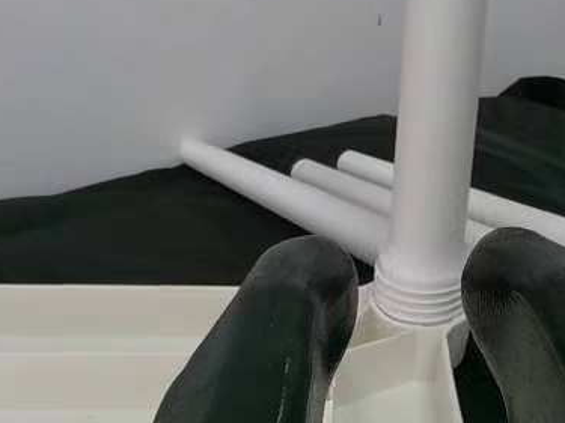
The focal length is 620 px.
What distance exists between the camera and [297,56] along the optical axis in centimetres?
58.5

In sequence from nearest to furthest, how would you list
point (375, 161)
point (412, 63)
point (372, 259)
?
point (412, 63), point (372, 259), point (375, 161)

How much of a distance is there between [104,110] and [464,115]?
0.327m

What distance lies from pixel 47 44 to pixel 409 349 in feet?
1.153

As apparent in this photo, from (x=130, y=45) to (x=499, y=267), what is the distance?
0.461m

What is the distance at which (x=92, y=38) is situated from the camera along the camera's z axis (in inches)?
19.11

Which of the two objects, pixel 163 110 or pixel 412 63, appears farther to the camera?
pixel 163 110

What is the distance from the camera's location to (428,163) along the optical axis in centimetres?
27.6

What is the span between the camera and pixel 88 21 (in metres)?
0.480

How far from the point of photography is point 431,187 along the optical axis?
0.915 feet

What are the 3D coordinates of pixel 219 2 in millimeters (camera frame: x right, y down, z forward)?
(-51, -175, 523)

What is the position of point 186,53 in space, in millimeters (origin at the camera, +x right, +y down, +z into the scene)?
(-78, -131, 523)

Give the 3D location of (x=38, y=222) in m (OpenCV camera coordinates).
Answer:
(-0.177, 0.008, 0.474)

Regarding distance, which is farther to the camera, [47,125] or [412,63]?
[47,125]

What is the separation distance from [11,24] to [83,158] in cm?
11.0

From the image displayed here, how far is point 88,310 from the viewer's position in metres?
0.324

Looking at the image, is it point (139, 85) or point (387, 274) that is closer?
point (387, 274)

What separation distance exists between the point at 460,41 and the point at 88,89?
12.99 inches

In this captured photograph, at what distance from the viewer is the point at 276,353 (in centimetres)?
6.6

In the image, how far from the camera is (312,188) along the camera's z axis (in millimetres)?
442

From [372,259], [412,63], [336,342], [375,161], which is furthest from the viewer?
[375,161]

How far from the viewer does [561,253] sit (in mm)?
80

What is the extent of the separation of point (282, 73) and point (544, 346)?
0.535 m
